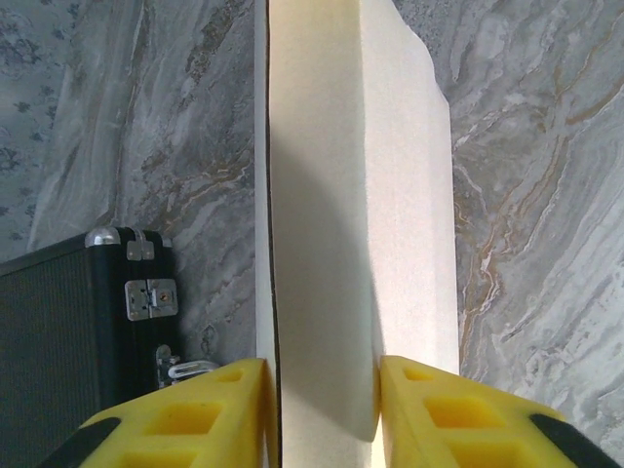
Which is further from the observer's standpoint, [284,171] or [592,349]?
[592,349]

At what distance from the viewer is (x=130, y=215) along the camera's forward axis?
13.11 inches

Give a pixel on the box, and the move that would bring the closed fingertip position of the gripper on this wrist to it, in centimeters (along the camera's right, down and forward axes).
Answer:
(361, 195), offset (0.9, -4.4, -0.7)

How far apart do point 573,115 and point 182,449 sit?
8.28 inches

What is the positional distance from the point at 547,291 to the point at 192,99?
27.9 centimetres

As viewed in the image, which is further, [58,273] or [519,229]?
[58,273]

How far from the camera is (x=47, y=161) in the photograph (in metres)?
0.405

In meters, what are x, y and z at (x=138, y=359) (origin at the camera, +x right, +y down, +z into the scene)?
(-0.116, 0.082, 0.249)

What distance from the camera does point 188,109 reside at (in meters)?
0.307

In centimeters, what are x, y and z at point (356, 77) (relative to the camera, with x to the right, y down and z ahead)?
(0.9, -3.6, 8.7)

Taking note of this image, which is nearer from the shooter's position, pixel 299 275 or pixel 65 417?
pixel 299 275

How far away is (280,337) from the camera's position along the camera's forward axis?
0.081 meters

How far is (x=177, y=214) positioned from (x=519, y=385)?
0.258 metres

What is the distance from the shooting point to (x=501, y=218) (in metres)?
0.194

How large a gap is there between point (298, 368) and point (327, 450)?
1.9 cm

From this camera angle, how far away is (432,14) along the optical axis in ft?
0.714

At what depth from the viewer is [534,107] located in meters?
0.190

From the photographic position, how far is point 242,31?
286mm
